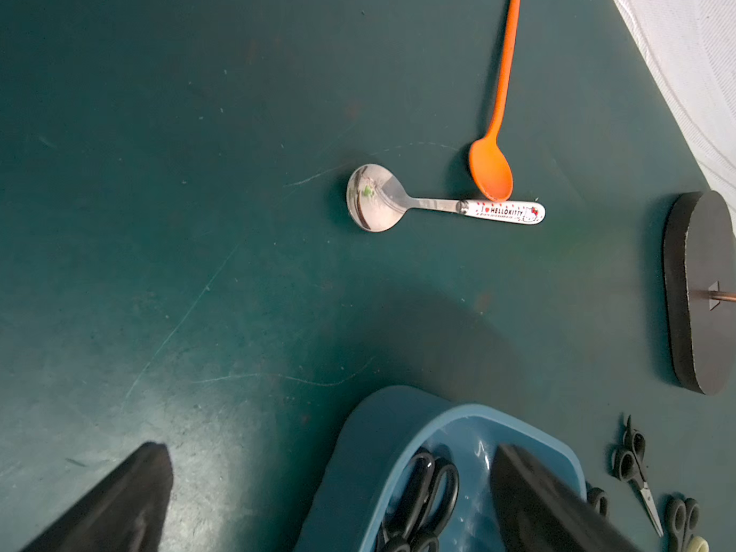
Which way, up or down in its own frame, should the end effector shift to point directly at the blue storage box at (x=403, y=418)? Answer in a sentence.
In the tool frame, the vertical direction toward the blue storage box at (x=403, y=418) is down.
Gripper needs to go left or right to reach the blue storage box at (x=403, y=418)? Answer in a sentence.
For alignment with the blue storage box at (x=403, y=418), the direction of travel is right.
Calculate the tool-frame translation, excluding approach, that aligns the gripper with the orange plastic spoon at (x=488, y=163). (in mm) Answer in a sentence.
The in-plane displacement from the gripper axis to the orange plastic spoon at (x=488, y=163) amounts to 108 millimeters right and 35 millimeters up.
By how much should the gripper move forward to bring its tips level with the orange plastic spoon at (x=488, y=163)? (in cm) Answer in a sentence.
The gripper's remaining advance to be level with the orange plastic spoon at (x=488, y=163) is 18.9 centimeters.
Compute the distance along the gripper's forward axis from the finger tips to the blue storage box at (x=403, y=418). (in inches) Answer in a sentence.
Measured along the approach axis, the fingertips are short of the blue storage box at (x=403, y=418) by 2.4 inches.
